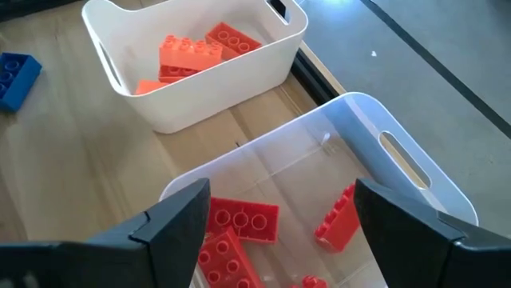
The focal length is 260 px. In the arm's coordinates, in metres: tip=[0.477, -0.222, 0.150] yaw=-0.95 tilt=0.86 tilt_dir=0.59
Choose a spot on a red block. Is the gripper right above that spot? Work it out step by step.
Red block: at (252, 217)
Going straight down, the gripper lands at: (267, 238)
Gap right in the image ≈ -0.014 m
Gap up in the image ≈ 0.017 m
Image right, in the arm's axes = (cos(yaw), sin(yaw)) = (cos(-0.95), sin(-0.95)) = (0.582, -0.813)
Image up, in the arm's axes = (-sin(yaw), cos(yaw)) = (0.813, 0.582)
Move = gap right × image right + gap up × image up = -0.014 × (0.582, -0.813) + 0.017 × (0.813, 0.582) = (0.006, 0.021) m
New position = tip + move = (0.477, -0.222) + (0.006, 0.021) = (0.483, -0.201) m
Distance to move = √(0.006² + 0.021²) = 0.022 m
Lined up (within 0.02 m)? 0.022 ≥ 0.02, so no
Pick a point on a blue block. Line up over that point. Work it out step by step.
Blue block: at (20, 67)
Going straight down, the gripper lands at: (267, 238)
Gap right in the image ≈ -0.280 m
Gap up in the image ≈ 0.178 m
Image right, in the arm's axes = (cos(yaw), sin(yaw)) = (cos(-0.95), sin(-0.95)) = (0.582, -0.813)
Image up, in the arm's axes = (-sin(yaw), cos(yaw)) = (0.813, 0.582)
Move = gap right × image right + gap up × image up = -0.280 × (0.582, -0.813) + 0.178 × (0.813, 0.582) = (-0.018, 0.331) m
New position = tip + move = (0.477, -0.222) + (-0.018, 0.331) = (0.459, 0.109) m
Distance to move = √((-0.018)² + 0.331²) = 0.331 m
Lined up before the move (within 0.02 m)? 0.331 ≥ 0.02, so no
